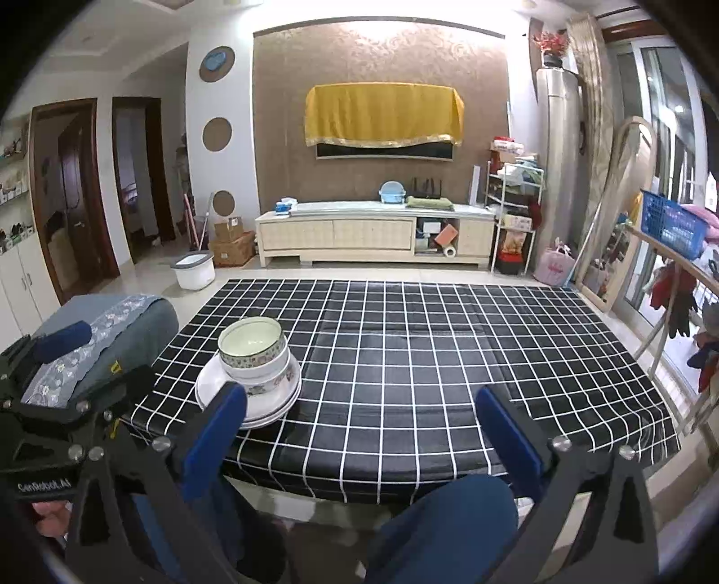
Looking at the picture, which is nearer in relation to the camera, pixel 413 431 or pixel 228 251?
pixel 413 431

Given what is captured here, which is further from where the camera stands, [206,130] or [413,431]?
[206,130]

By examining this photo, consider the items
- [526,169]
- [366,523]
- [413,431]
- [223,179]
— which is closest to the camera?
[413,431]

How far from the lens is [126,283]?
1.919m

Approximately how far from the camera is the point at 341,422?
394 millimetres

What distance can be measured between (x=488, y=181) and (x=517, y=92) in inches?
36.07

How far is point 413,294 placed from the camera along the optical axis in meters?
0.747

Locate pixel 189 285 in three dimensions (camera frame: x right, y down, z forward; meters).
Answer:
(-1.253, -0.149, 1.709)

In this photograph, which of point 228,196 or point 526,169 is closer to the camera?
point 526,169

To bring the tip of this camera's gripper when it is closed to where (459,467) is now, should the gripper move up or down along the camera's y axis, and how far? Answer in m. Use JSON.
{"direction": "down", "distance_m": 0.186}

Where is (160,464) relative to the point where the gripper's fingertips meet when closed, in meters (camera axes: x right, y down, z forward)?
(-0.058, 0.008, -0.077)

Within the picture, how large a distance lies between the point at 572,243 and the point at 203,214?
3299mm

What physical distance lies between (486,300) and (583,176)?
1946mm

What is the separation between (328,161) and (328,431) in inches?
83.19

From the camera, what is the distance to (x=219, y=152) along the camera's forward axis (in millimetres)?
1876

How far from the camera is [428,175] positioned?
2.011 m

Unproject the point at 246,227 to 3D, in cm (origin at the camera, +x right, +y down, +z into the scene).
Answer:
(-104.2, -70.5, 223.7)

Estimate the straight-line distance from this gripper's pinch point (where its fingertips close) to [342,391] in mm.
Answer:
341

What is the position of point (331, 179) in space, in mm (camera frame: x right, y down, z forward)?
(-252, -1032, 2066)

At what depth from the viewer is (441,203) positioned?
1.881 m

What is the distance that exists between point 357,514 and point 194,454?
0.759 meters

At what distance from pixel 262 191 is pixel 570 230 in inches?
104.21

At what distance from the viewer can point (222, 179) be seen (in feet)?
6.574

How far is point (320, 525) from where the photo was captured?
565mm

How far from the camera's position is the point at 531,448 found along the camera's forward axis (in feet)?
0.220

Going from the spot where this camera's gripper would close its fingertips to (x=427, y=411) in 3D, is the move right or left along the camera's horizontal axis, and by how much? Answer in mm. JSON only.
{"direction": "right", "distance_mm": 102}

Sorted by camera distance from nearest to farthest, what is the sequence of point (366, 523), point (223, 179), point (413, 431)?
point (413, 431) → point (366, 523) → point (223, 179)
